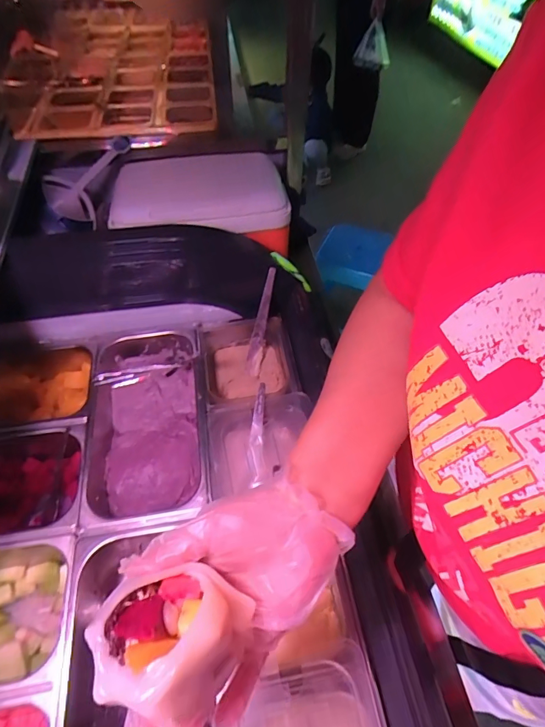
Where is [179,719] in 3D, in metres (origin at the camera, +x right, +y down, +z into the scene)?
(-0.049, 0.190, 0.220)

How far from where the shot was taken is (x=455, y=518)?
0.904 feet

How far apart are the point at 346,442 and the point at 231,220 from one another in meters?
0.520

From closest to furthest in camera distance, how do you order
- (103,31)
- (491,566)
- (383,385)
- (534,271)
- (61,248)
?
(534,271)
(491,566)
(383,385)
(61,248)
(103,31)

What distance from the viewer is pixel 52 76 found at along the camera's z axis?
1.092 m

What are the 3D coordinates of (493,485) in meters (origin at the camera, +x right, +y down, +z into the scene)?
(0.140, 0.077, 0.260)

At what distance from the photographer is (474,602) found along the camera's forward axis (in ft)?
0.929

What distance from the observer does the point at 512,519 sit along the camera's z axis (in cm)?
24.8

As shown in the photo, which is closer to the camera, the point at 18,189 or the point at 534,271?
the point at 534,271

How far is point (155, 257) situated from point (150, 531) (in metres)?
0.408

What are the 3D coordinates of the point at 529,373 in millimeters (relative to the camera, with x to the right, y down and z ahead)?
(144, 6, 230)

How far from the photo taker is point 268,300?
731mm

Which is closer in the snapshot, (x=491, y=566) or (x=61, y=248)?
(x=491, y=566)

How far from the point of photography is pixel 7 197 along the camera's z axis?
0.640m

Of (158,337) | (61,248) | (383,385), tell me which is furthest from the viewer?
(158,337)

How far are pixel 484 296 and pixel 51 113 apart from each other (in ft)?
4.103

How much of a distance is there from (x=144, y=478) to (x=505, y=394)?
0.516 meters

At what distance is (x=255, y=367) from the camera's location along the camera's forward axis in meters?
0.741

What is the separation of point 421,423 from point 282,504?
114 millimetres

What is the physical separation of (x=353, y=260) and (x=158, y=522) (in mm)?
1350

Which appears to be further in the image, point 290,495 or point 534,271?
point 290,495

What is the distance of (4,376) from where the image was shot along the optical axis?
704 millimetres

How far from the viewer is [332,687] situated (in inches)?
17.42
